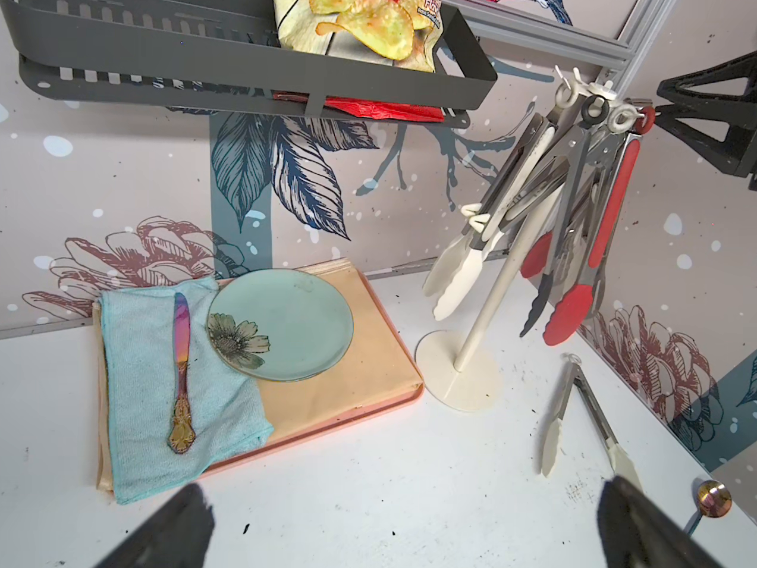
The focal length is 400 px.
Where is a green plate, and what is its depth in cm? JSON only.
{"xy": [279, 323], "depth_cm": 57.8}
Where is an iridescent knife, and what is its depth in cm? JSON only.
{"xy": [180, 420], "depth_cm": 44.2}
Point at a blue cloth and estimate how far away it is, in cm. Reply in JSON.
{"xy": [231, 427], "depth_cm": 42.5}
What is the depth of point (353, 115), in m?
0.386
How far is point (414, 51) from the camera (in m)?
0.380
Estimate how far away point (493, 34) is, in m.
0.526
